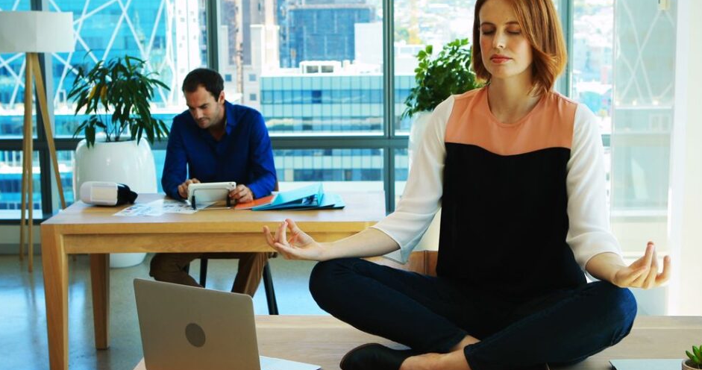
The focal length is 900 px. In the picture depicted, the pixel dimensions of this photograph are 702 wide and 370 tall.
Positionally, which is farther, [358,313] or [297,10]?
[297,10]

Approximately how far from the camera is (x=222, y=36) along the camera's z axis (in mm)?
5597

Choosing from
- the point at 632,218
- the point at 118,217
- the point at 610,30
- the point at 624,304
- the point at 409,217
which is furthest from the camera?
the point at 610,30

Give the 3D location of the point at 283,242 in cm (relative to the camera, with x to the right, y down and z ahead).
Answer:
(-16, 13, 209)

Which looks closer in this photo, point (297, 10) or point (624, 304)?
point (624, 304)

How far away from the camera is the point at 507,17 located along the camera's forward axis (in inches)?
85.5

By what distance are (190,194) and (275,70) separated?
248 cm

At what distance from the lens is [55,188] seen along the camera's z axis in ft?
18.8

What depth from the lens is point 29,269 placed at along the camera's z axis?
5.15 metres

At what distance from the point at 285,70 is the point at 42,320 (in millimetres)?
2215

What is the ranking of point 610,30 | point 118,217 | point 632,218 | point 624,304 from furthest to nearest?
1. point 610,30
2. point 632,218
3. point 118,217
4. point 624,304

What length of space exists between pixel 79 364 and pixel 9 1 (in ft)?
9.48

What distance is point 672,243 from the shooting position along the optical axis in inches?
138

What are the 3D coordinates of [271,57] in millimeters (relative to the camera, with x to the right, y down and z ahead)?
(-494, -799, 5590)

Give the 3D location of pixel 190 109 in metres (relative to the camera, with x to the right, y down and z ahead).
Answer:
(-0.66, -0.31, 3.70)

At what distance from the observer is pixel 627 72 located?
12.8ft

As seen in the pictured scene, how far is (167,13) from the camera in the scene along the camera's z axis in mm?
5527

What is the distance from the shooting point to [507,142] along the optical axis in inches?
88.5

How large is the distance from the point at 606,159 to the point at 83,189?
3005 millimetres

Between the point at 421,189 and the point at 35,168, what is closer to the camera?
the point at 421,189

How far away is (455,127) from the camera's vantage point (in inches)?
91.9

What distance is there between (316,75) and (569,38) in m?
1.55

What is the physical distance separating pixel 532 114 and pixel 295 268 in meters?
3.12
